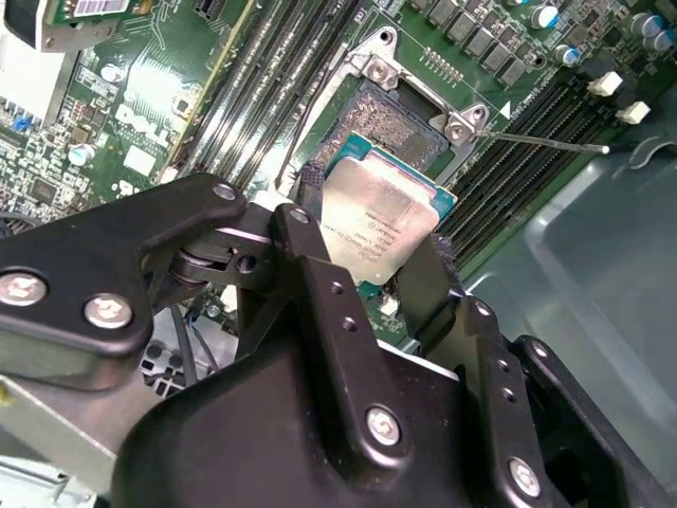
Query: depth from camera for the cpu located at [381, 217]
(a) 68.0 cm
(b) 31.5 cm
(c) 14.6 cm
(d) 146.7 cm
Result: (c)
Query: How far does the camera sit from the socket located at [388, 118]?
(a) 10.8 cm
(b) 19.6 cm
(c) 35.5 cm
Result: (b)
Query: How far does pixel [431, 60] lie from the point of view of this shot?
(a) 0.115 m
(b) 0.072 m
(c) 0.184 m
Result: (c)
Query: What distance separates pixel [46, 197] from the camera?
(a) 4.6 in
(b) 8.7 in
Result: (b)
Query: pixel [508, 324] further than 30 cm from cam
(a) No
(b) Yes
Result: (a)
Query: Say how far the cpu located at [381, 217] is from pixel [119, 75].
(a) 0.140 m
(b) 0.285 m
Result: (a)
